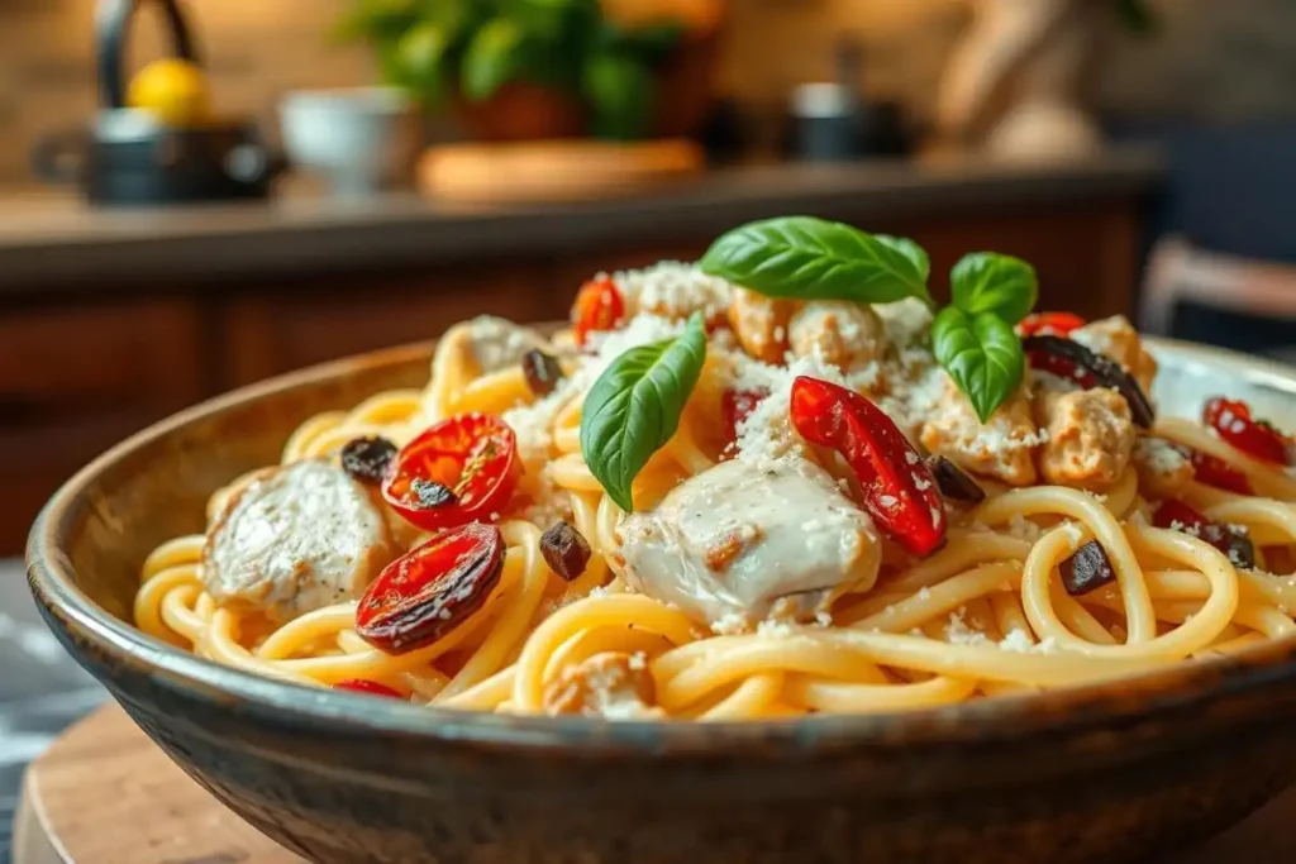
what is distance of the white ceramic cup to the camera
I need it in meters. 1.79 metres
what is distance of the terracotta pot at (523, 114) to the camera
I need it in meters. 1.88 metres
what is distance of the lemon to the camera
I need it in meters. 1.68 metres
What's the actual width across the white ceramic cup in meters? 0.10 metres
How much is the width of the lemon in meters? 0.06 metres
